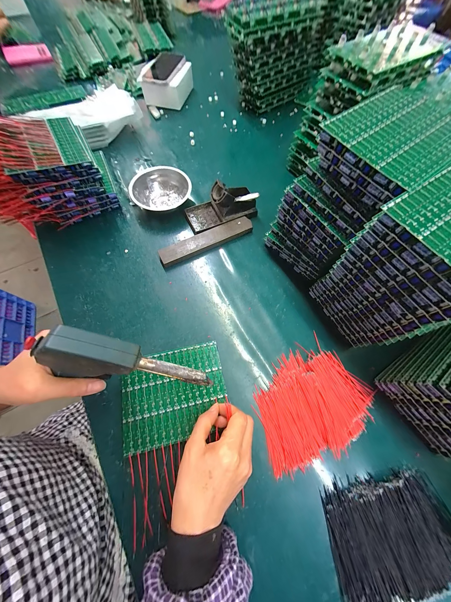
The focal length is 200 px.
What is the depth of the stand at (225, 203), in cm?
41.4
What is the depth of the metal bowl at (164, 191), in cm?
44.0
